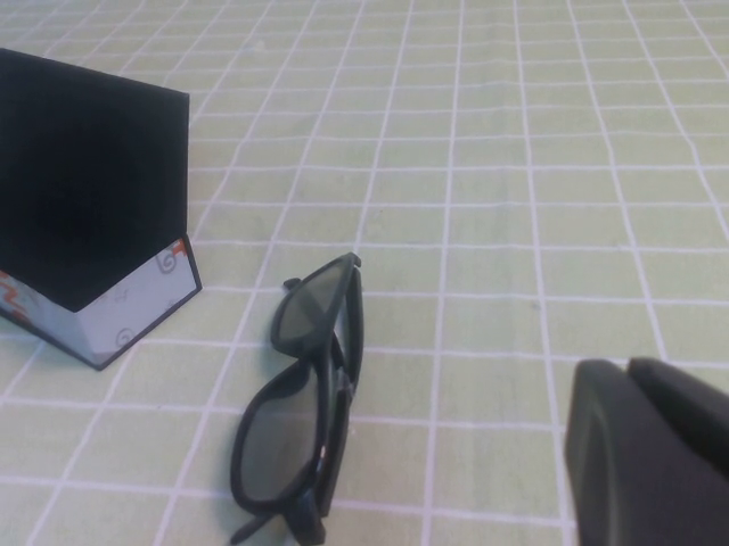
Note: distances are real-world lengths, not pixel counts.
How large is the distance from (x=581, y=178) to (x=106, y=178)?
28.2 cm

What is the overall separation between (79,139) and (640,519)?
346 mm

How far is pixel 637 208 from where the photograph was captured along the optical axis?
40.9cm

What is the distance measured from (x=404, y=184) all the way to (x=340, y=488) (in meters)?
0.230

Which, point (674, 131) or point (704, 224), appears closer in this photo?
point (704, 224)

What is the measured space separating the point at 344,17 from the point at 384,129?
24.1 centimetres

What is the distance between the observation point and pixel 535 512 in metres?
0.264

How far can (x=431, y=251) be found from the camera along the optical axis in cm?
39.3

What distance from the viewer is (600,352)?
1.064 ft

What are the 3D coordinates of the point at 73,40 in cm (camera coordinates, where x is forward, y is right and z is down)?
(70.6, -29.2, -25.1)

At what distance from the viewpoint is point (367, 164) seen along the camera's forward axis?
1.555 ft

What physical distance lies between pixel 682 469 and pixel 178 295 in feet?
1.038

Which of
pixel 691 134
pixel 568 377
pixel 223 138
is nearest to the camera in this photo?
pixel 568 377

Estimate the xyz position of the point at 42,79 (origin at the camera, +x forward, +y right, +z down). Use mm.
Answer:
(364, -167, -109)

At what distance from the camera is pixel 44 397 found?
12.91 inches

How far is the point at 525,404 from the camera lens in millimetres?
304

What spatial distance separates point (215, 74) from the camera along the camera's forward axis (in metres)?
0.613

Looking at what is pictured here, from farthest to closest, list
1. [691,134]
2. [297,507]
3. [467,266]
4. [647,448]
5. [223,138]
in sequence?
[223,138] > [691,134] > [467,266] > [297,507] > [647,448]

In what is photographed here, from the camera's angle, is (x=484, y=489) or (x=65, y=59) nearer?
(x=484, y=489)

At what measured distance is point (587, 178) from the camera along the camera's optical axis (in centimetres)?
43.9

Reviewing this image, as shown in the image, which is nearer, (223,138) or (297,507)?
(297,507)

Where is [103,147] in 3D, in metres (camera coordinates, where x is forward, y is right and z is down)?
(0.347, -0.129, -0.070)

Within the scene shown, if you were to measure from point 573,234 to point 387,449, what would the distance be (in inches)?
7.10
